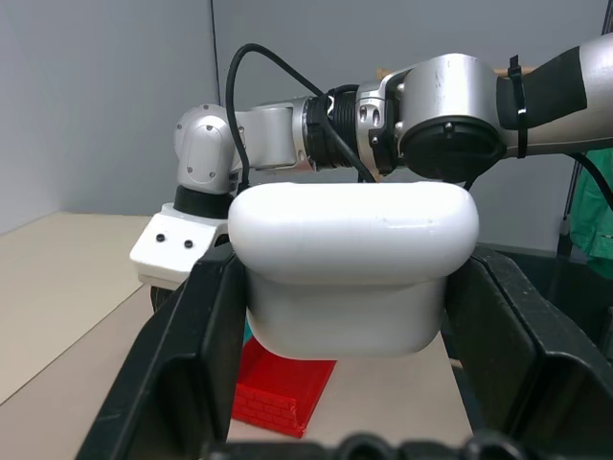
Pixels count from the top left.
Along the camera's viewing axis, pixel 446,268 is 7.8 cm out.
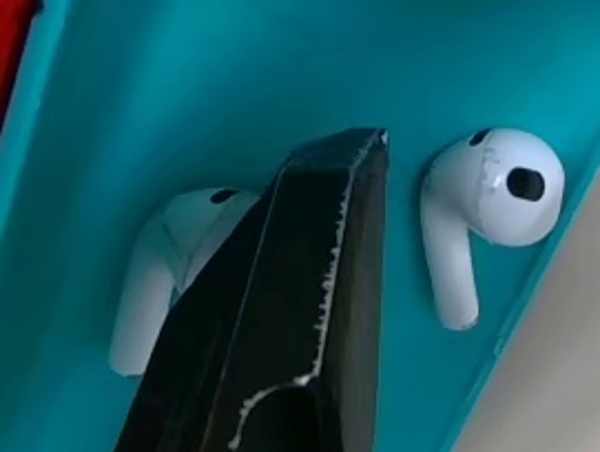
Along the camera's viewing axis, pixel 158,353 is 7.2 cm out.
